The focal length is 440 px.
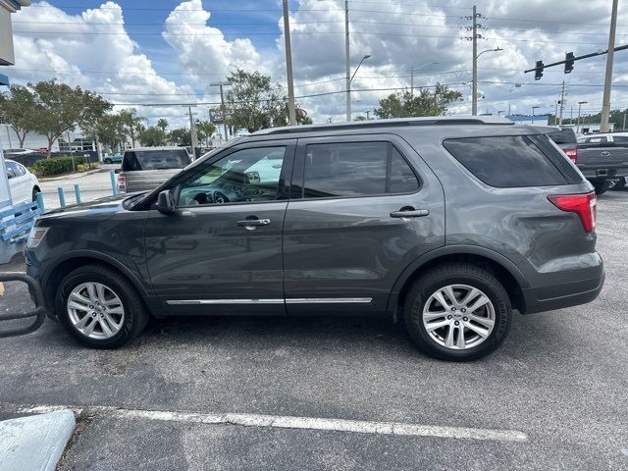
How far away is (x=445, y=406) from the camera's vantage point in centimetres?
299

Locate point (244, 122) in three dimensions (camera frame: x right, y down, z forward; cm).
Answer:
(-504, -826, 3231)

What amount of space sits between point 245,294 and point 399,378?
138cm

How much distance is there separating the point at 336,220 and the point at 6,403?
2.76m

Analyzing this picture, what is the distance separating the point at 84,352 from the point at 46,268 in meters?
0.81

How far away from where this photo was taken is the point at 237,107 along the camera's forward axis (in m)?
32.3

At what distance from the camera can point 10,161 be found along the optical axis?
11.2 metres

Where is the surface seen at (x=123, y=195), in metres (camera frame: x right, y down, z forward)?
(-2.11, -0.44, 4.90)

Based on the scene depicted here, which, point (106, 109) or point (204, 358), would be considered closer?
point (204, 358)

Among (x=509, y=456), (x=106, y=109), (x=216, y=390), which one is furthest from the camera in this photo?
(x=106, y=109)

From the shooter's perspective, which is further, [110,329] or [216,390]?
[110,329]

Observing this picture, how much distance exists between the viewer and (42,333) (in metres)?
4.40

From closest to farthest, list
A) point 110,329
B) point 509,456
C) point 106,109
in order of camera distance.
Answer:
point 509,456
point 110,329
point 106,109

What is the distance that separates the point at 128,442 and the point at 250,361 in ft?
3.77

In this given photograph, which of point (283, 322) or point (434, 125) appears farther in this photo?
point (283, 322)

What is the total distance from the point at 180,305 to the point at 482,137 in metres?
2.84

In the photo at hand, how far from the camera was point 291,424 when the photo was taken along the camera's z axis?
285 centimetres

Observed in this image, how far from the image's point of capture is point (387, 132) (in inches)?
139

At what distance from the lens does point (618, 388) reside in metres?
3.12

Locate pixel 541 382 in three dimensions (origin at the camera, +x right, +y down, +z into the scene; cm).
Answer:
(166, 107, 324)

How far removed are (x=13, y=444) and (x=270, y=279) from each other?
195 centimetres

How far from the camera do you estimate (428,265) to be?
3482mm

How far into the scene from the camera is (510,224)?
3.30 metres
